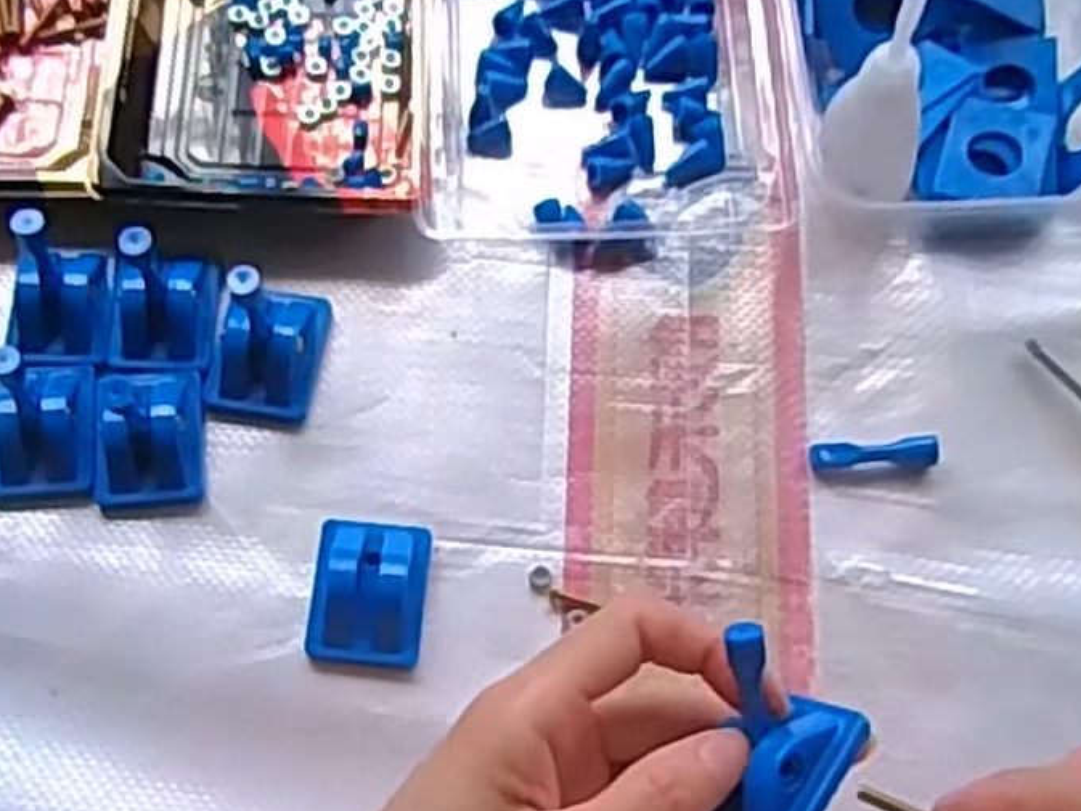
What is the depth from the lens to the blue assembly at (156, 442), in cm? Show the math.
Edges: (149, 372), (149, 513)
Physical size across the line of sight ~ 4.5 cm
Size in the image = 513 - 372 = 141 px
Focal length ~ 1210 px
Depth = focal length * physical size / size in the image = 1210 * 4.5 / 141 = 38.6 cm
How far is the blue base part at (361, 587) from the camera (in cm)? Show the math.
Edges: (377, 523), (359, 671)
Physical size across the line of sight ~ 4.5 cm
Size in the image = sqrt((377 - 359)**2 + (671 - 523)**2) = 149 px
Depth = focal length * physical size / size in the image = 1210 * 4.5 / 149 = 36.5 cm
